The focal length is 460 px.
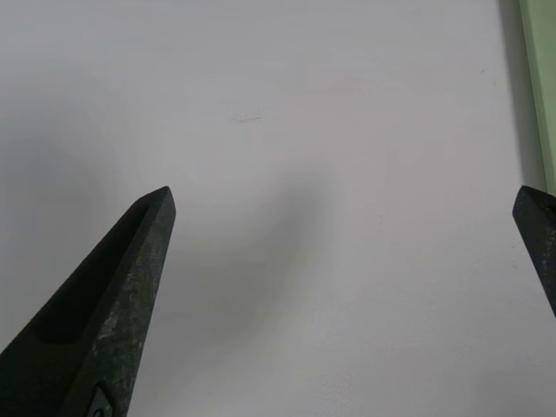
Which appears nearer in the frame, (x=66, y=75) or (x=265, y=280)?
(x=265, y=280)

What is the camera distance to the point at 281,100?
0.788 ft

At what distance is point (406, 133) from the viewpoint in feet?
0.772

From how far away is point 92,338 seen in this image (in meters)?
0.074

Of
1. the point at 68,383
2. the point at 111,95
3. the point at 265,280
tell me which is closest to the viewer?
the point at 68,383

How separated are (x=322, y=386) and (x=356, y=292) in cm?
4.7

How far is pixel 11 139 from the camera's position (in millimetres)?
239

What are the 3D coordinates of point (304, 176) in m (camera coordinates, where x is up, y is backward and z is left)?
(0.016, -0.232, -0.014)

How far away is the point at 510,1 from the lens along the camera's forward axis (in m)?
0.249

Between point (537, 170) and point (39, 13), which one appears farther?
point (39, 13)

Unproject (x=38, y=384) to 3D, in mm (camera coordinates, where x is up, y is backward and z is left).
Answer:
(-25, -67, 34)

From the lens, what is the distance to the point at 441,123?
23.6 centimetres

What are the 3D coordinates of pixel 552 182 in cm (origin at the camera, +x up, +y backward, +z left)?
(1.3, -22.1, -13.9)

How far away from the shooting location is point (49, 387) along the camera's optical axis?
0.066m

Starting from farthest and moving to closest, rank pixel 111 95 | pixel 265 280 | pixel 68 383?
pixel 111 95 > pixel 265 280 > pixel 68 383

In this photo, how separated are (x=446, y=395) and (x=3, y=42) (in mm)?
289

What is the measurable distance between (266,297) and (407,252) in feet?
0.239

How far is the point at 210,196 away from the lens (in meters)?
0.231

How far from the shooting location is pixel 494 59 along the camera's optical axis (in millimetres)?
243

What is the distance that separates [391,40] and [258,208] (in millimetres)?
117

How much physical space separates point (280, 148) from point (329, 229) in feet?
0.160

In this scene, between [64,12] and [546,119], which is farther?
[64,12]

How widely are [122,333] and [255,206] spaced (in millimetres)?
147
